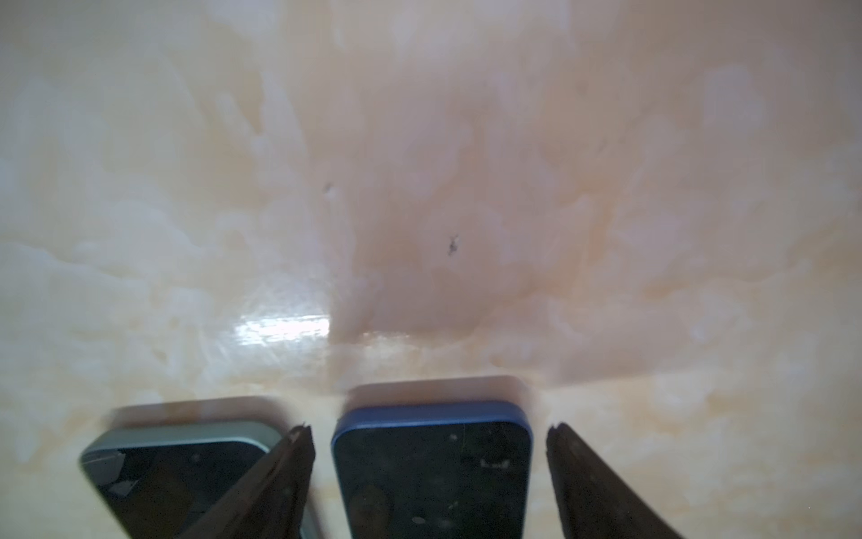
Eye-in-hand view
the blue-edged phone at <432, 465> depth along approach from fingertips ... 0.008m.
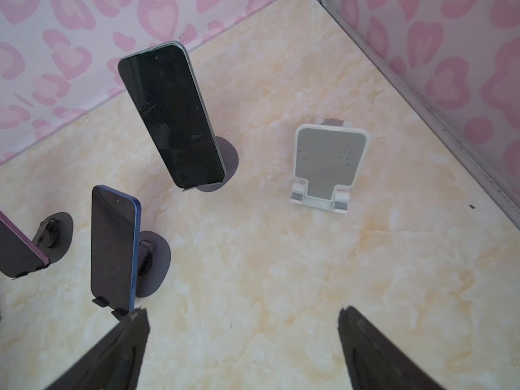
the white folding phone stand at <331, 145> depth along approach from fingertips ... 0.144m.
